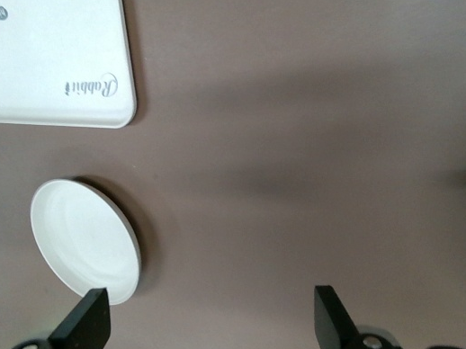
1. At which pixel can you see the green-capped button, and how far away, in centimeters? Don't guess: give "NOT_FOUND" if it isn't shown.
NOT_FOUND
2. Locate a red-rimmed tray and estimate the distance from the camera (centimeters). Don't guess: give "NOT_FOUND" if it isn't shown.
NOT_FOUND
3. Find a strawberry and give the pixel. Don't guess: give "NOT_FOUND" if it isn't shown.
NOT_FOUND
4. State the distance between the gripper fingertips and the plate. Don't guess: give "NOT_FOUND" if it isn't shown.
Measured at the fingertips, my distance to the plate is 41.7 cm.
